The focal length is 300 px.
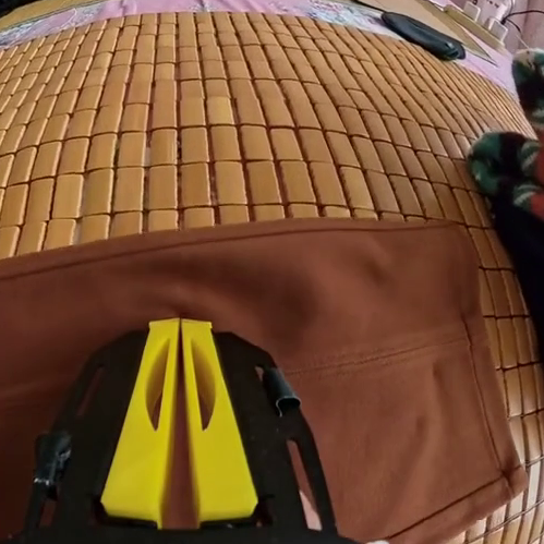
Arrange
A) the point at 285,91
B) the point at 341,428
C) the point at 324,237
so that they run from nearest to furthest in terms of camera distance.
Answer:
the point at 341,428 < the point at 324,237 < the point at 285,91

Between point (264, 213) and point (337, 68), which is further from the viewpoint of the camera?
point (337, 68)

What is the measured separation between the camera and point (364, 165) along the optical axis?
254mm

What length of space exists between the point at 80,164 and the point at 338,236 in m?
0.20

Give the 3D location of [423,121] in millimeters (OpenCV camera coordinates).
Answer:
(172, -164, 306)

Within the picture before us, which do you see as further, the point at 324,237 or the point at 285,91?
the point at 285,91

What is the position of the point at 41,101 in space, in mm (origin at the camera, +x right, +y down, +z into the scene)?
(-219, -191, 233)

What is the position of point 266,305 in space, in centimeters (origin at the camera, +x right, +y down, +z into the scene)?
(-0.3, 2.0, 18.1)

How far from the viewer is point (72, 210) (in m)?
0.19

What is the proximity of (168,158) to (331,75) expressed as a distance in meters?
0.21

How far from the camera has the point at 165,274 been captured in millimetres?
170

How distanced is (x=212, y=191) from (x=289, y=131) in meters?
0.09

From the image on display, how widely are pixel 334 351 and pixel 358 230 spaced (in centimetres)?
8.6

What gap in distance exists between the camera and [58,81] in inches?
9.83

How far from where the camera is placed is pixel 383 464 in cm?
16.3

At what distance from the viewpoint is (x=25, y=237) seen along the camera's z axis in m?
0.17

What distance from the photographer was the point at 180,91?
10.24 inches

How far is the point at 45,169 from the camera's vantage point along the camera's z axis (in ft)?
0.66

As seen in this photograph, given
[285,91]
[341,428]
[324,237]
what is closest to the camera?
[341,428]

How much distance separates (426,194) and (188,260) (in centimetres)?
21.4

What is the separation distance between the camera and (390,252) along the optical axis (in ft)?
0.72

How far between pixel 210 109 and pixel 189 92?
35 millimetres

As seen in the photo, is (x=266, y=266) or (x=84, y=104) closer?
(x=266, y=266)
